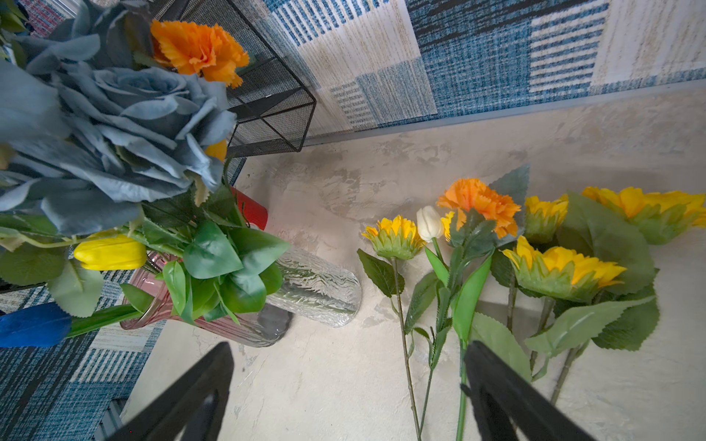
[INFO] the orange carnation located at (469, 193) lateral position vs fingertips: Right 11.9 centimeters
[INFO] the white tulip located at (430, 225) lateral position vs fingertips: Right 10.3 centimeters
[INFO] axial distance tip to the white tulip located at (430, 225): 22.2 centimeters
[INFO] the orange carnation located at (469, 193) depth (from camera): 24.9 centimeters
